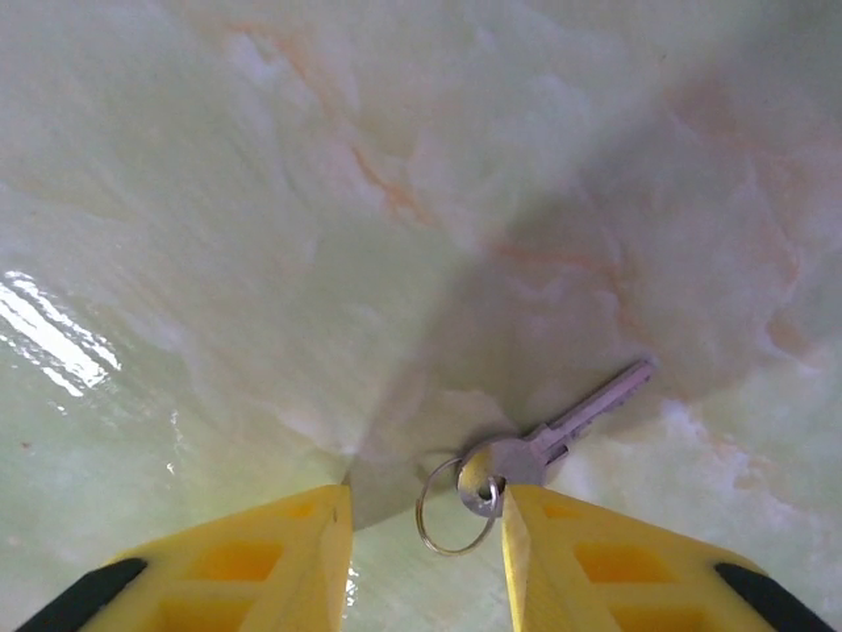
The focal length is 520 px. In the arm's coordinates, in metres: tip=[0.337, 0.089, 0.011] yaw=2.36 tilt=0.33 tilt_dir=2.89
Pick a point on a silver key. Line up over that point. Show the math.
Silver key: at (561, 433)
Where the gripper would land: (426, 475)
Offset right in the picture ≈ 0.026 m
Offset up in the picture ≈ 0.005 m
Picture right, in the arm's axes = (cos(yaw), sin(yaw)) = (cos(2.36), sin(2.36)) = (-0.710, 0.704)
Picture up, in the arm's axes = (-sin(yaw), cos(yaw)) = (-0.704, -0.710)
Move = offset right × picture right + offset up × picture up = 0.026 × (-0.710, 0.704) + 0.005 × (-0.704, -0.710) = (-0.022, 0.015) m
Target = tip + move = (0.337, 0.089) + (-0.022, 0.015) = (0.315, 0.104) m
Distance to move = √((-0.022)² + 0.015²) = 0.027 m
Lined up already (within 0.02 m)? 0.027 ≥ 0.02, so no
